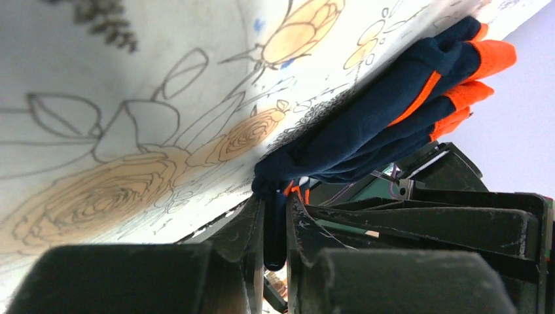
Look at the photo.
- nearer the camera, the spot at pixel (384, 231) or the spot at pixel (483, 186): The spot at pixel (384, 231)
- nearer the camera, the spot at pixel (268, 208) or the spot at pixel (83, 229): The spot at pixel (83, 229)
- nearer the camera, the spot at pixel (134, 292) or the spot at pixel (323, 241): The spot at pixel (134, 292)
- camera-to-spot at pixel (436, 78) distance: 116 millimetres
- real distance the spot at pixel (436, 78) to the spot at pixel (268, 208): 89 millimetres
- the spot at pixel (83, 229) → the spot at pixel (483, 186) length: 395 millimetres
